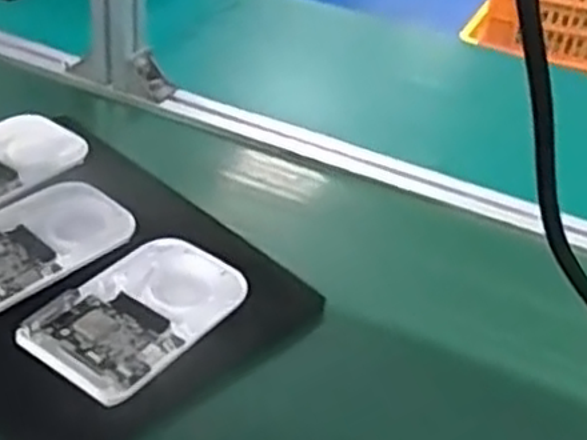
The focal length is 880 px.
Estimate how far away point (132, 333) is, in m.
0.622
